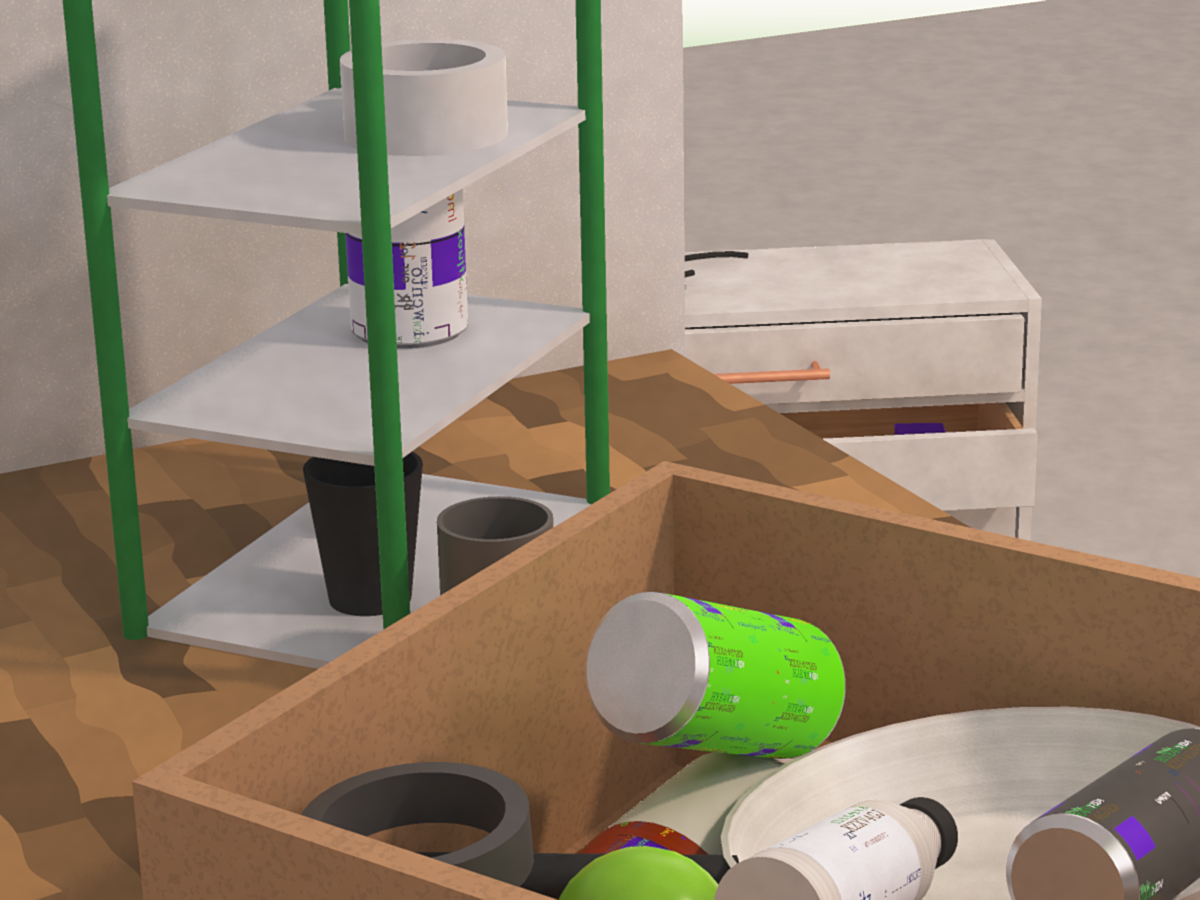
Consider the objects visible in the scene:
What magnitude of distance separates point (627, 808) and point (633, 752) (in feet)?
0.095

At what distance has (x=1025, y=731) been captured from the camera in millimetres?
1204

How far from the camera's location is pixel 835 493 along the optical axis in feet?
5.663

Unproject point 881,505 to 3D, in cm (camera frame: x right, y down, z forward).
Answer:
(18.7, 3.7, 170.5)

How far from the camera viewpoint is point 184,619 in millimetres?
1544

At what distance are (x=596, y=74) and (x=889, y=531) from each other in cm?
46.6

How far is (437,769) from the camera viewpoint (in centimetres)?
108.4

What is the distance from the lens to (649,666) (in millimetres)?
1110

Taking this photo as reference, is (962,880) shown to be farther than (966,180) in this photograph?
No

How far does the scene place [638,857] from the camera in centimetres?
100.6

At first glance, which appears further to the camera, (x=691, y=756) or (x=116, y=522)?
(x=116, y=522)

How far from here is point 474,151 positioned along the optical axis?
4.963 ft

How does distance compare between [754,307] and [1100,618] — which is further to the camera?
[754,307]

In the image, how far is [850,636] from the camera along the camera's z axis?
1.278 m

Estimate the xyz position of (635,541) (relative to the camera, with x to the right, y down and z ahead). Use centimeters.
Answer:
(1.8, 4.6, 128.8)

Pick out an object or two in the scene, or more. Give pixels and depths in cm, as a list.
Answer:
- bottle (852, 856): 96.0 cm
- can (713, 677): 110.0 cm

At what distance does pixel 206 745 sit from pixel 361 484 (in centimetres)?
53.8

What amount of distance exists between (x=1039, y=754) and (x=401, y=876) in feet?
1.235
